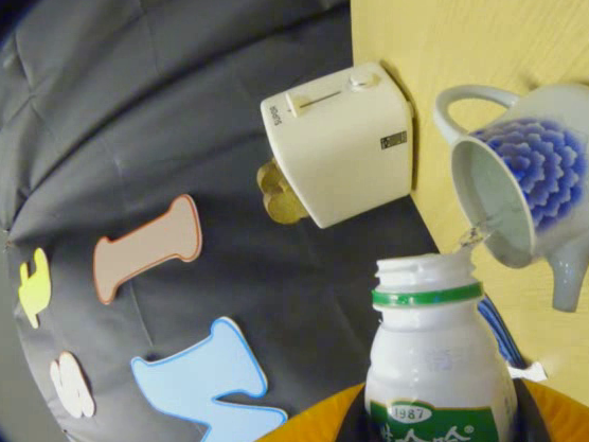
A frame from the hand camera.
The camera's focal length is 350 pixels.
At what distance from the camera does the spot at <384, 137> appear?
33.3 cm
At what distance from the camera does the spot at <296, 304> appear?
53.2 cm
At what distance from the camera does the spot at <382, 105> appear?
31.5 cm
At what distance from the camera does the spot at <445, 435> appear?
7.9 cm
At what distance from the camera does the spot at <256, 205> appear?
59.0 cm
At what distance from the camera does the spot at <392, 340> appear?
10.0 cm
How far is the spot at <384, 137> to the spot at <382, 105>?
3.9 cm
